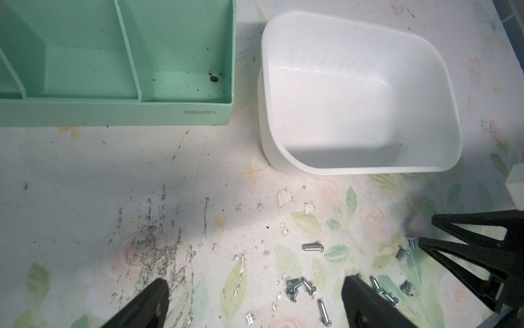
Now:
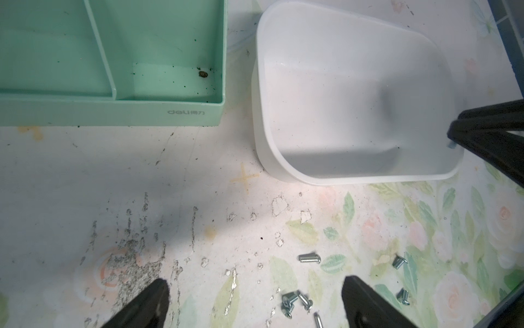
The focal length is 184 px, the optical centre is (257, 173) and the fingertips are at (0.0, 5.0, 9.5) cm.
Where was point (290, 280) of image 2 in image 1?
[294, 267]
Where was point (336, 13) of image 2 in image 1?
[336, 20]
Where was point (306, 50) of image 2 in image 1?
[308, 54]
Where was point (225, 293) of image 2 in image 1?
[234, 276]
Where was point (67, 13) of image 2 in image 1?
[102, 31]
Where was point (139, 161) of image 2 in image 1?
[158, 156]
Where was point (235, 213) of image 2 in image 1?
[243, 203]
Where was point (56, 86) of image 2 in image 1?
[91, 91]
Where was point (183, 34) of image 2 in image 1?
[196, 44]
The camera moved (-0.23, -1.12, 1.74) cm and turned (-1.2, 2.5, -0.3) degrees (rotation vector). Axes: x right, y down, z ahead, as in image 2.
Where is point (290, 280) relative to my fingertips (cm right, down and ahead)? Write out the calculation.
In image 1: (294, 267)
Lens distortion: small
Corrected for the turn = (294, 267) rotated by (1.2, -2.5, 0.3) degrees = (285, 262)
Disparity in y = 262 - 280 = -18 px
Pixels from centre = 262 - 173 = 89 px
Depth = (focal length · move down - pixels from centre · move ahead) / disparity = (184 · (-1.12) - 89 · 1.74) / (-18) = (-206.08 - 154.86) / (-18) = -360.94 / (-18) = 20.1 cm
Right of the camera ≈ 3.7 cm
Down from the camera ≈ 10.8 cm
From the fingertips = (right, down, depth) - fingertips = (3.7, 10.8, 20.1) - (0.0, 5.0, 9.5) = (3.7, 5.8, 10.6) cm
Between the fingers? no
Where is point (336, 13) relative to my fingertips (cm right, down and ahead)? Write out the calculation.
In image 1: (336, 20)
Lens distortion: small
Corrected for the turn = (336, 20) rotated by (1.2, -2.5, 0.3) degrees = (329, 17)
Disparity in x = 329 - 336 = -7 px, too small to triangulate
Estimated depth ≈ 18.5 cm
Right of the camera ≈ 8.0 cm
Down from the camera ≈ -15.1 cm
From the fingertips = (right, down, depth) - fingertips = (8.0, -15.1, 18.5) - (0.0, 5.0, 9.5) = (8.0, -20.1, 9.0) cm
Between the fingers? no
